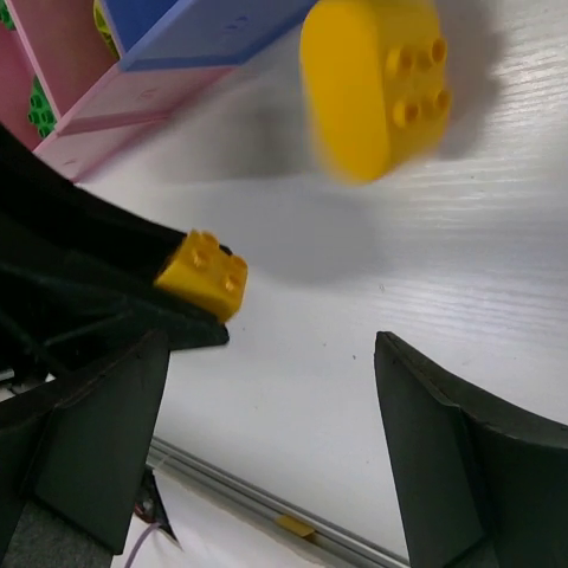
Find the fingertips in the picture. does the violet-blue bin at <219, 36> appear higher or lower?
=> Higher
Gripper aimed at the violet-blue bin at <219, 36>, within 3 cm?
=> No
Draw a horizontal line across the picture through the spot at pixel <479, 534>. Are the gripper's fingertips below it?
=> No
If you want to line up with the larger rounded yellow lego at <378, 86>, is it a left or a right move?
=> Right
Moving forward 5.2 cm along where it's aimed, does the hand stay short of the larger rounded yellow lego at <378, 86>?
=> Yes
